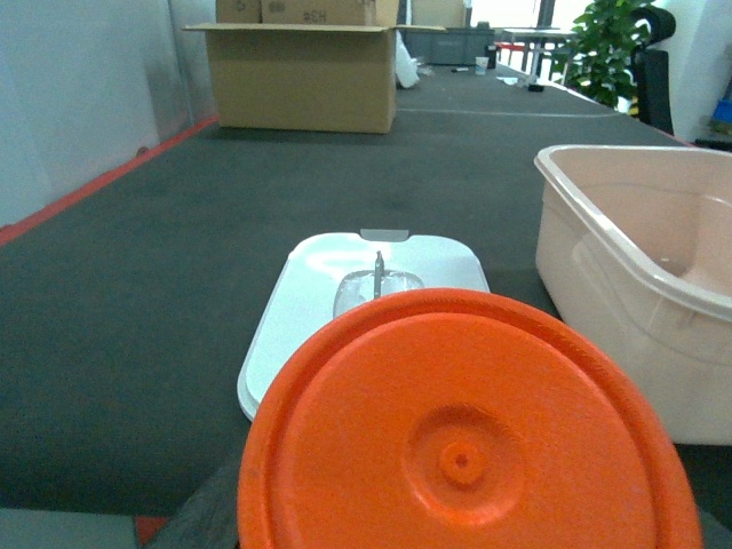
point-to-point distance the surface at 170,271–the surface at 562,443 (cm):
57
estimated depth of the surface at 546,444 (cm):
7
the surface at 562,443 camera range (cm):
7
viewer distance to the surface at 628,483 (cm):
7
farther item, the surface at 565,437 vs the surface at 170,271:
surface at 170,271
